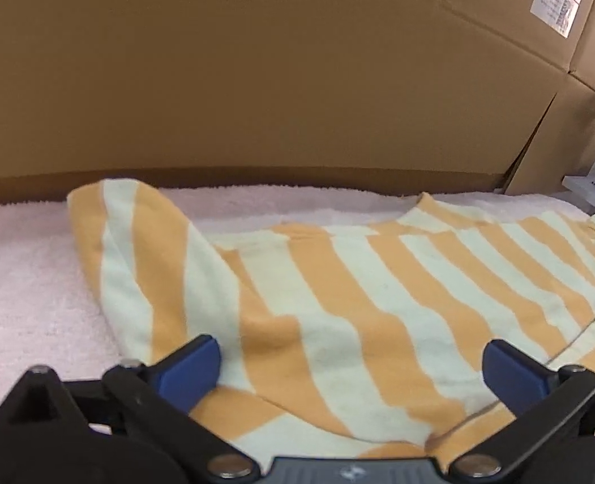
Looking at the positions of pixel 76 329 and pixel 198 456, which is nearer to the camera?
pixel 198 456

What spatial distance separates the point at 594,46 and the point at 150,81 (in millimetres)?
462

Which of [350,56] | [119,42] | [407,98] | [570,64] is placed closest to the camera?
[119,42]

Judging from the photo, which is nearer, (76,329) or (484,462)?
(484,462)

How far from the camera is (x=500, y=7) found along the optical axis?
10.47 inches

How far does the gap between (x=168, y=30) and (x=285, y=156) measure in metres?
0.126

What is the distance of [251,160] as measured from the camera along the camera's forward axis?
0.931ft

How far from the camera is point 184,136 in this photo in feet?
0.813

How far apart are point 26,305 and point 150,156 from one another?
121 millimetres

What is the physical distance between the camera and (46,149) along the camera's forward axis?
21.0cm

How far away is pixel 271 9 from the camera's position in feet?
0.694

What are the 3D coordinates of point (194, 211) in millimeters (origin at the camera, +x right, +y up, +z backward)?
(-62, 18, -246)

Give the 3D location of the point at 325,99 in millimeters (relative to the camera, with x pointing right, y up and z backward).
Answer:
(17, 95, -271)

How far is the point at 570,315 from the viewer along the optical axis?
0.215 m

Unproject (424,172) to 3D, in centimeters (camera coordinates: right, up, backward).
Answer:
(11.6, 6.5, -37.1)

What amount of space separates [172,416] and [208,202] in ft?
0.632

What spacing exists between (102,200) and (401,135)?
0.236 metres

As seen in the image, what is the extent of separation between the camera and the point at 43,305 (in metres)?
0.164

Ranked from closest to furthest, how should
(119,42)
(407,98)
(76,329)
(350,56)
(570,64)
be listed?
(76,329), (119,42), (350,56), (407,98), (570,64)

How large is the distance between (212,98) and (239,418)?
0.182 m

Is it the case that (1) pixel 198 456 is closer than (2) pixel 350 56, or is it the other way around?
(1) pixel 198 456

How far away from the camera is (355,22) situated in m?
0.236

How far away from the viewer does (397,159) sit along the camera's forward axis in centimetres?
34.3
